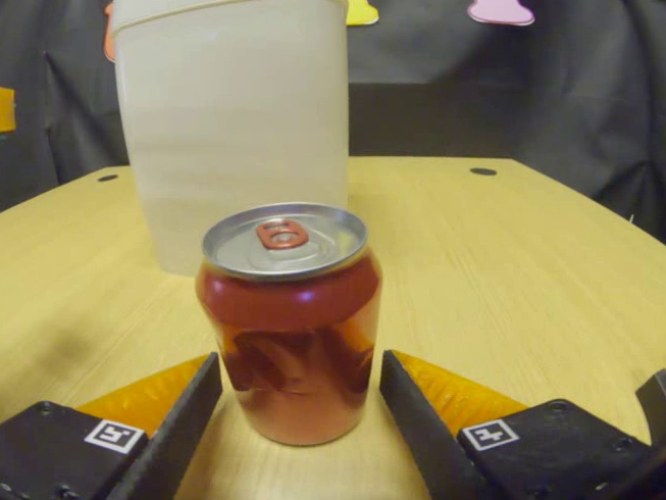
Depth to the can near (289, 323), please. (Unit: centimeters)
About 9.4 centimeters

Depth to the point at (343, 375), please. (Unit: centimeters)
About 11.2 centimeters

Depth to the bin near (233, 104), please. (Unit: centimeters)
About 20.0 centimeters

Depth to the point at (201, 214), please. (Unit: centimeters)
About 25.1 centimeters

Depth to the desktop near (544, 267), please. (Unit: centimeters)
About 26.5 centimeters

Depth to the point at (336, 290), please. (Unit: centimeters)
About 9.9 centimeters

